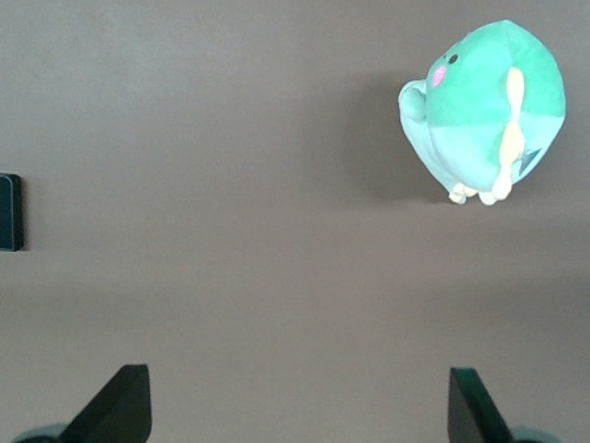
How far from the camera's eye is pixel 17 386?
25.02 inches

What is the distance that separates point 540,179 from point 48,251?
549mm

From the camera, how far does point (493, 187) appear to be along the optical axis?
1.224 feet

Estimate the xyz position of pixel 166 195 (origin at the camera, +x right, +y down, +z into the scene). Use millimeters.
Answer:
(-139, -29, 570)

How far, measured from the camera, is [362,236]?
1.820 feet

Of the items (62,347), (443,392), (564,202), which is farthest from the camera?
(62,347)

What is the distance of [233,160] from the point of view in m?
0.55

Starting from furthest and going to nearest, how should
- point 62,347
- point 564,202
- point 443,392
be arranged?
point 62,347 > point 443,392 > point 564,202

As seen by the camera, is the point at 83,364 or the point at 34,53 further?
the point at 83,364

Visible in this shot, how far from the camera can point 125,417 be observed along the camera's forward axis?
14.1 cm

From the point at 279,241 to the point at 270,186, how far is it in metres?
0.06

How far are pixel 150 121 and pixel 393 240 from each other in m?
0.29

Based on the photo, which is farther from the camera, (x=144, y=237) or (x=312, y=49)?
(x=144, y=237)

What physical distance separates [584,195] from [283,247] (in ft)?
1.08

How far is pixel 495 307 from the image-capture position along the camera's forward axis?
0.55m

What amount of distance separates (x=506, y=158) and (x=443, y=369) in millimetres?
310

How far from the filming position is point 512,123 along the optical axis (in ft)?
1.12

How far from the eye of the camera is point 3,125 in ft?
1.89

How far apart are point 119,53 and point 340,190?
27.6 centimetres

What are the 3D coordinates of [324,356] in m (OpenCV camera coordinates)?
(0.035, 0.153, 0.586)

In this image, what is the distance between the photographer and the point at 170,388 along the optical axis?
0.61 metres

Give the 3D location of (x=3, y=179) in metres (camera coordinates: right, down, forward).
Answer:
(-0.314, -0.046, 0.574)

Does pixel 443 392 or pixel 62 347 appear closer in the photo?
pixel 443 392
